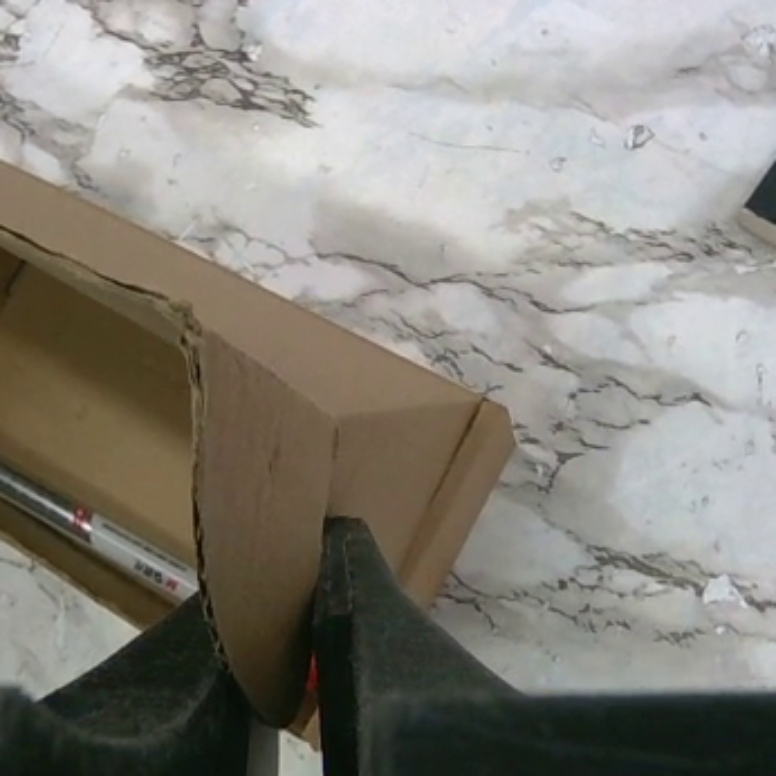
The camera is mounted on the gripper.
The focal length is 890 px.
Q: Of the two upright gridlines in a rule-of-thirds overlay, which one, left or right, is more distant from the cardboard at (23,324)?
A: right
Q: Is the cardboard at (23,324) neither left of the centre nor in the exact middle of the photo?
A: no
